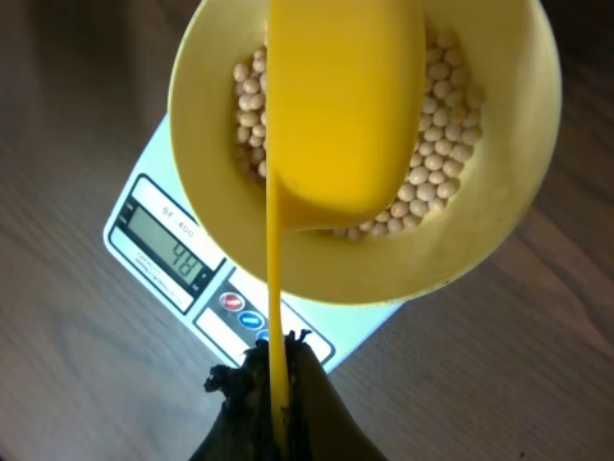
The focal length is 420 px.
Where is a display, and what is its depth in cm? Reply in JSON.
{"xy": [170, 250], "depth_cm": 23.5}
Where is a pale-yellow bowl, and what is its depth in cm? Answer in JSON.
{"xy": [394, 268], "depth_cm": 14.8}
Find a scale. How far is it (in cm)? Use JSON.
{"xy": [212, 295], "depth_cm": 23.1}
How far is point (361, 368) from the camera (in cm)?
22.9
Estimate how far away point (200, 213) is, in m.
0.151
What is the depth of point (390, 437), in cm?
23.1
